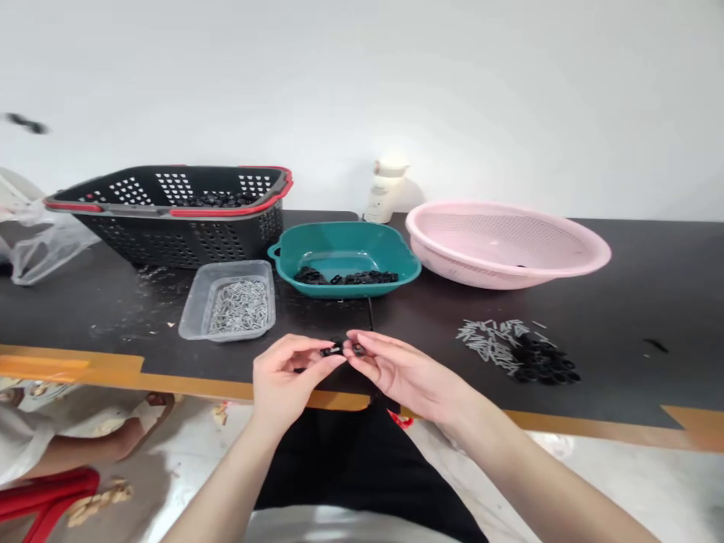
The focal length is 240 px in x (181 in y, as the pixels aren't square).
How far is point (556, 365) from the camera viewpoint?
1.187ft

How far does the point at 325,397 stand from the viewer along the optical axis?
27.2cm

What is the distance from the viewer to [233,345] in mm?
313

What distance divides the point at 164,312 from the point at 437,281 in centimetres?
48.5

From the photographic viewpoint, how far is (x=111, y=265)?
38.0 centimetres

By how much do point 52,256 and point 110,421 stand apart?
878 millimetres

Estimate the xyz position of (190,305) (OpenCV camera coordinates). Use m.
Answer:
(-0.230, 0.061, 0.283)

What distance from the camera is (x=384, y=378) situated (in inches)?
10.52

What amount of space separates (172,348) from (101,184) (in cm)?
41.1

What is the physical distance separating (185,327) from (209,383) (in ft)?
0.308

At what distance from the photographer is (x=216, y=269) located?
1.167 feet

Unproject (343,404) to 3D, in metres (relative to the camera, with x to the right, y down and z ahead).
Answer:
(-0.022, 0.199, 0.274)

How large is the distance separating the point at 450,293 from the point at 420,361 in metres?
0.292

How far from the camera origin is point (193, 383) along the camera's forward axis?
25.0 cm

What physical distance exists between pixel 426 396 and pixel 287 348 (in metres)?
0.141

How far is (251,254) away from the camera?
14.98 inches

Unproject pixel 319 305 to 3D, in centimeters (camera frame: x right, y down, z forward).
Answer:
(-6.9, 7.2, 38.6)

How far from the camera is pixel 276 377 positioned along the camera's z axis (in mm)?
213
